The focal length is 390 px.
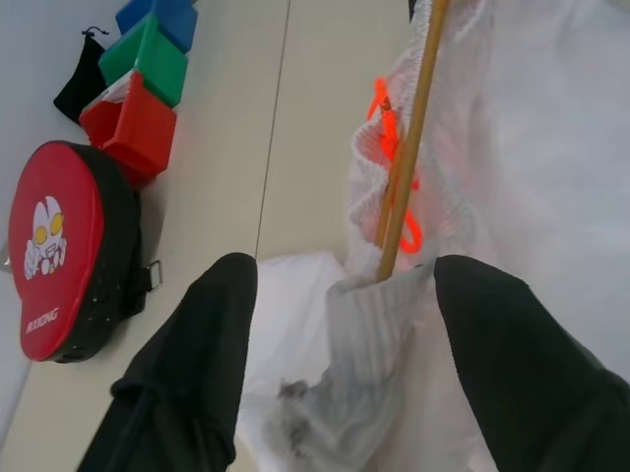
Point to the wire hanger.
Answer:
[411,147]

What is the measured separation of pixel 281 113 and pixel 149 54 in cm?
29.0

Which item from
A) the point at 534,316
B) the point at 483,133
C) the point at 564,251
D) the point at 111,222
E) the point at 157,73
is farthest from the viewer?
the point at 157,73

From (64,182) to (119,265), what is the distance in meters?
0.12

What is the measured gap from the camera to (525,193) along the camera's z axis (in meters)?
0.21

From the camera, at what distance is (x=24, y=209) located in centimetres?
46.1

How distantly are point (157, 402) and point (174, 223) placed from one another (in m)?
0.42

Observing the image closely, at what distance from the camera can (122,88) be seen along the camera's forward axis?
0.54m

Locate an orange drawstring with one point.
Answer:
[391, 147]

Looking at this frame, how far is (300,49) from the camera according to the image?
43.9cm

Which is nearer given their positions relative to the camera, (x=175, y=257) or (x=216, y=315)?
(x=216, y=315)

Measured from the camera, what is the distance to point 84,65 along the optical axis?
0.67 m

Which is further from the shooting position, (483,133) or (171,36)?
(171,36)

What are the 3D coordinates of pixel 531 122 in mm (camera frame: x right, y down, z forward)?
(126, -67, 225)

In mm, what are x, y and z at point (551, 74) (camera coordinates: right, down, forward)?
(147, -102, 239)

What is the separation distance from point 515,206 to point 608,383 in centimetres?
16.3

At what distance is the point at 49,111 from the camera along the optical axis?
618 mm

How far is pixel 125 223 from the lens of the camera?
41.1cm

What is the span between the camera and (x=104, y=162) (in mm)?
429
